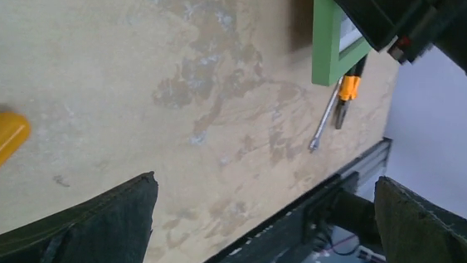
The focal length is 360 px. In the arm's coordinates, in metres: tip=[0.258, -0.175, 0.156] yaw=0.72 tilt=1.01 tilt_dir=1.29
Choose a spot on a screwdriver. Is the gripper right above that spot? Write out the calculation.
Screwdriver: at (346, 96)
Going straight down, the gripper lands at: (96, 113)
Error right in the picture ≈ 0.354 m
Error up in the picture ≈ -0.075 m (as if seen from straight overhead; perspective puts the point's pixel above the landing spot)
Picture right, in the arm's axes = (cos(yaw), sin(yaw)) = (cos(0.72), sin(0.72)) = (0.752, 0.659)
Picture up, in the arm's axes = (-sin(yaw), cos(yaw)) = (-0.659, 0.752)
Move = error right * picture right + error up * picture up = 0.354 * (0.752, 0.659) + (-0.075) * (-0.659, 0.752) = (0.316, 0.177) m
New position = tip + move = (0.258, -0.175) + (0.316, 0.177) = (0.574, 0.002) m
Distance to move = sqrt(0.316^2 + 0.177^2) = 0.362 m
Lined up (within 0.02 m)? 0.362 >= 0.02, so no
